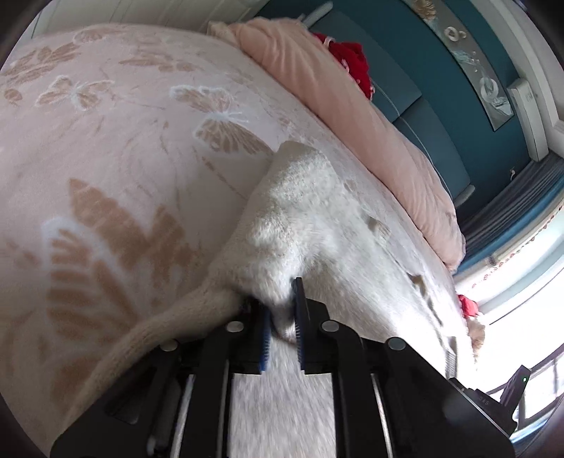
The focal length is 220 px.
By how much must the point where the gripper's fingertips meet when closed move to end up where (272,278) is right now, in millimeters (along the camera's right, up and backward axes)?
(-4, 12, 23)

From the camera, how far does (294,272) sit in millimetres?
125

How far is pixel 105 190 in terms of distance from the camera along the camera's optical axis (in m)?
0.08

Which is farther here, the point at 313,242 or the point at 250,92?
the point at 250,92

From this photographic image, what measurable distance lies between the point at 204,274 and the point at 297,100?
0.56 m

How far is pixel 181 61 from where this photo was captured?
0.21 meters

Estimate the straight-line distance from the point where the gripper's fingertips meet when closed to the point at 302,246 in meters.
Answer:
0.03

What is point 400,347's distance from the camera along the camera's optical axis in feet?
0.20

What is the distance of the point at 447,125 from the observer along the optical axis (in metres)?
1.17

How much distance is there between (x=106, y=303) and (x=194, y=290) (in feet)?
0.14

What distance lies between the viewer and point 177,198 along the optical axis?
0.11 m

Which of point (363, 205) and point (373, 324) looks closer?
point (373, 324)

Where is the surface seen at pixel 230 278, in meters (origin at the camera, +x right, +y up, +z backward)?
(-0.023, -0.022, -0.098)

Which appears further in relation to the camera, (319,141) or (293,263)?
(319,141)

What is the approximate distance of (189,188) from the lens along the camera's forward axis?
11.9 cm

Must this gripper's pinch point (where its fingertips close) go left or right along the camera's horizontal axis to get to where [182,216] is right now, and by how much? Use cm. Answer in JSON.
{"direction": "left", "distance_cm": 5.1}

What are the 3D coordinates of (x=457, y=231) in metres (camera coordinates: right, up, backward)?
(1.146, -0.002, -1.080)

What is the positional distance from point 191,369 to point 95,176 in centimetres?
10.0

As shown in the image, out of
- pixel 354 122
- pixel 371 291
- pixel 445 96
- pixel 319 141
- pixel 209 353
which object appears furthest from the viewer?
pixel 445 96

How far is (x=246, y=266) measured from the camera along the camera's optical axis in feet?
0.34

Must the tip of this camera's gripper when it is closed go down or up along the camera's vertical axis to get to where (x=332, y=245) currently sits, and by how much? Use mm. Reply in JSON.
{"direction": "up", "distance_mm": 24}

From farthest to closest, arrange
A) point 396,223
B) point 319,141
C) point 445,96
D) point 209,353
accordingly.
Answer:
point 445,96
point 396,223
point 319,141
point 209,353

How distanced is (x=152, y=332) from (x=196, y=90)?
22.8cm

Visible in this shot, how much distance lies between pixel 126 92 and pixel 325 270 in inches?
8.33

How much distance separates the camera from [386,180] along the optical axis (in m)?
0.68

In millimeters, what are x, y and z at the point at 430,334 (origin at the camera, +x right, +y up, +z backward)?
(249, -170, -269)

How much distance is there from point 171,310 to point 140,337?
1.8 cm
